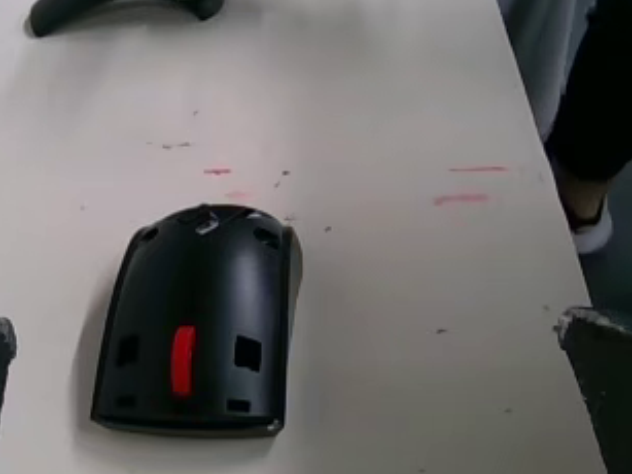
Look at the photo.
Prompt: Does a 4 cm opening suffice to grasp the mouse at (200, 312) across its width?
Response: no

